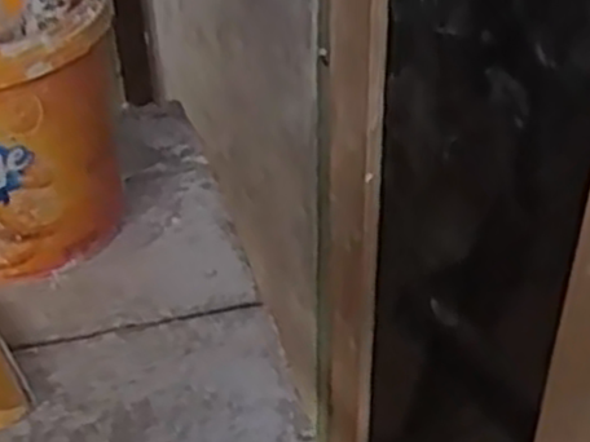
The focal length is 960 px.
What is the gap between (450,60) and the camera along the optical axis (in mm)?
667

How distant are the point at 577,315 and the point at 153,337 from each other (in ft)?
0.83

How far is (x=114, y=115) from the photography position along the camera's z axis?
22.00 inches

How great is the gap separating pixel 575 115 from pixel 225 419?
0.27m

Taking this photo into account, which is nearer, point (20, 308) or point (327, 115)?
point (20, 308)

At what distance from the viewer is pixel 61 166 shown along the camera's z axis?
1.799 feet

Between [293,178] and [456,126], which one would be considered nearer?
[456,126]

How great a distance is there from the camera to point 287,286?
3.428ft

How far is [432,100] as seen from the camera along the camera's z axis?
2.364 ft

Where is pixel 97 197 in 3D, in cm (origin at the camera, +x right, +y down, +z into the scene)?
(-11.9, -1.4, 58.1)

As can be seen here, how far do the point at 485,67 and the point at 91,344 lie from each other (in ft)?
0.99

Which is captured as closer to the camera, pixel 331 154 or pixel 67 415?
pixel 67 415

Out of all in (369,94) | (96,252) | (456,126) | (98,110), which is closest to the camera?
(98,110)

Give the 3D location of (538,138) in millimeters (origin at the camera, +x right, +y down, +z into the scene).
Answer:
(148, -49, 604)

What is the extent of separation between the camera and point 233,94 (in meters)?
1.07

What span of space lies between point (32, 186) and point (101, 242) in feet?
0.24

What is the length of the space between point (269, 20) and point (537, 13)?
1.344 ft

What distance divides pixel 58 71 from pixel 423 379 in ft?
2.35

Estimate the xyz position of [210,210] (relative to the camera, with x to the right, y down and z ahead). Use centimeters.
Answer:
(-5.7, -0.7, 64.5)

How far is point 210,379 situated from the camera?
1.714ft

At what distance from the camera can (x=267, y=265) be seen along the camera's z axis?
1.07m

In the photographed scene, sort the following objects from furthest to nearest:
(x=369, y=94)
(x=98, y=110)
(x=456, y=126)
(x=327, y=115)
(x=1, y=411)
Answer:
1. (x=327, y=115)
2. (x=369, y=94)
3. (x=456, y=126)
4. (x=98, y=110)
5. (x=1, y=411)

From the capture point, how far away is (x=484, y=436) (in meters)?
1.11
